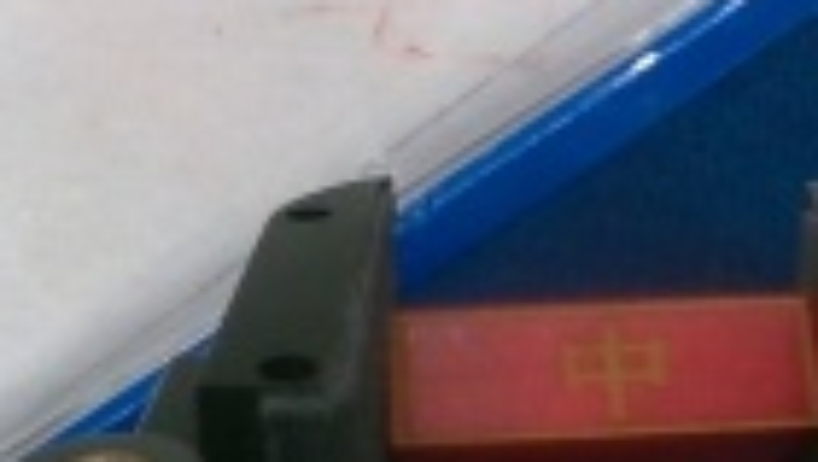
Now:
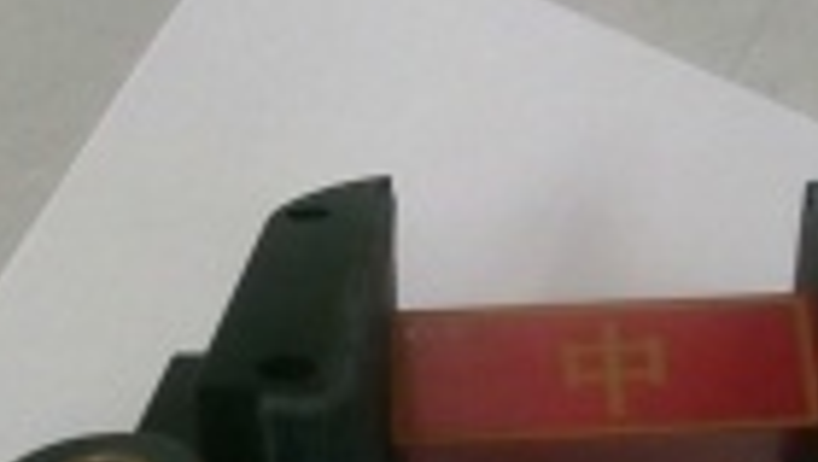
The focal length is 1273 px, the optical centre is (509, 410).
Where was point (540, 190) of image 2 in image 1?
out of view
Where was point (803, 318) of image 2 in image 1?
on the gripper
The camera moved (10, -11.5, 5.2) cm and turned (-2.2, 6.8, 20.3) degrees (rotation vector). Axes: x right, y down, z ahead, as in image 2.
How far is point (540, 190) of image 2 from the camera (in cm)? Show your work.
Match in image 1: out of view, so can't triangulate
Depth by eye ≈ 14.5 cm
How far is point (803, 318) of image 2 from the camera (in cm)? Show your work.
Match in image 1: it moves with the camera, so can't triangulate
Depth by eye ≈ 10.6 cm
